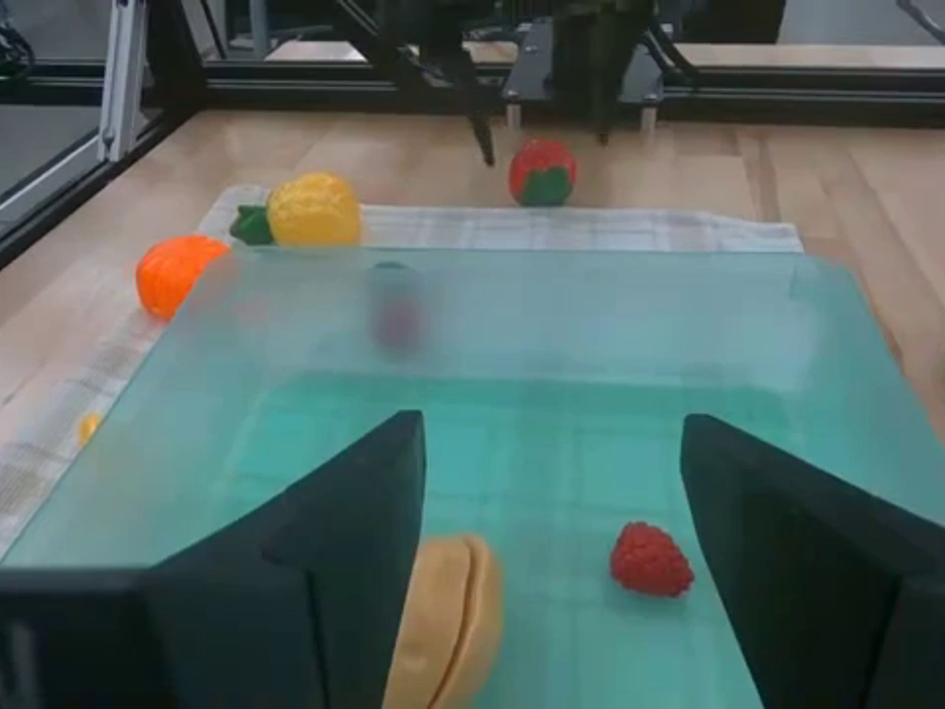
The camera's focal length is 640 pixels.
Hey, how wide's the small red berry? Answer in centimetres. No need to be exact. 3 cm
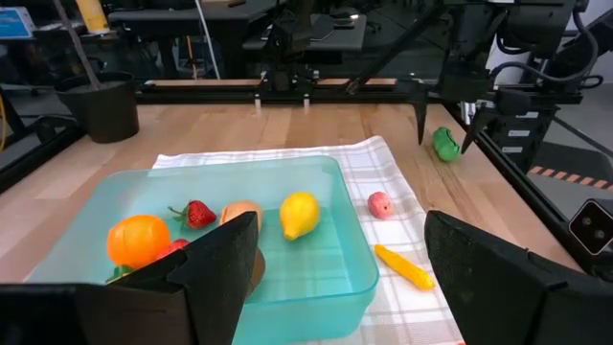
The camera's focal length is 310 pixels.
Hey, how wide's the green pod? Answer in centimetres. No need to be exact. 3 cm
